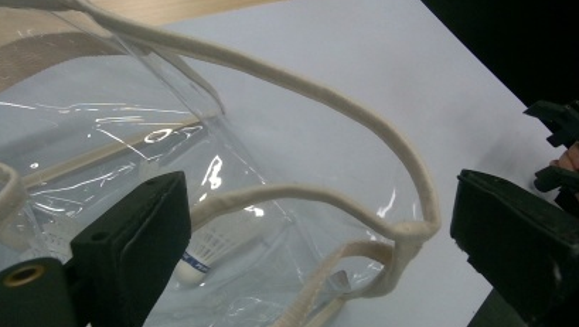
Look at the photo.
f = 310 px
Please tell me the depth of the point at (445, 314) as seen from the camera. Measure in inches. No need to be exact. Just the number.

13

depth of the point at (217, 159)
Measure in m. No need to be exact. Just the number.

0.33

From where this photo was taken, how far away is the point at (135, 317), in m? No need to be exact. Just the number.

0.06

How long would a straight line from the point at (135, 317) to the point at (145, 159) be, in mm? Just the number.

266

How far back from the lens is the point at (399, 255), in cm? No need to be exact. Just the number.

13

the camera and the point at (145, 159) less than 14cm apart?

no

